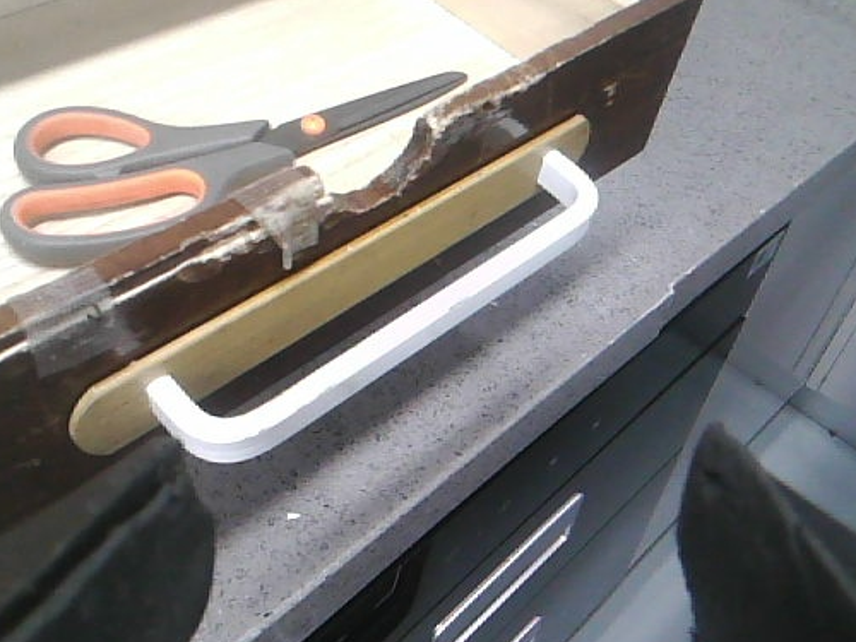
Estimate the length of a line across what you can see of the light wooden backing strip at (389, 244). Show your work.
Physical size ~ 19.5 cm
Opposite edges: (72, 437), (587, 124)
Apparent size = sqrt((587 - 72)**2 + (437 - 124)**2) = 603 px
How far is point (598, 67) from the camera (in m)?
0.288
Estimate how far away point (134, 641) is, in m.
0.090
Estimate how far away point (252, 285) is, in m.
0.228
